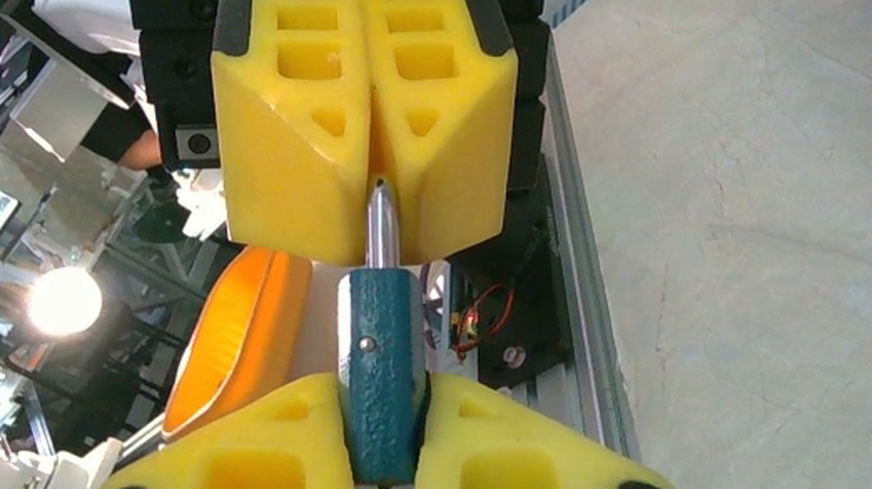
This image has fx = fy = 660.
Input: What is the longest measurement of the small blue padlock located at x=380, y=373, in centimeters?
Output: 3.6 centimeters end to end.
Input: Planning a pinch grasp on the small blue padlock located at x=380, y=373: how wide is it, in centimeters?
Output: Something like 1.0 centimeters.
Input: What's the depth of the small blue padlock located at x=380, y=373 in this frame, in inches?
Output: I'd estimate 3.0 inches.
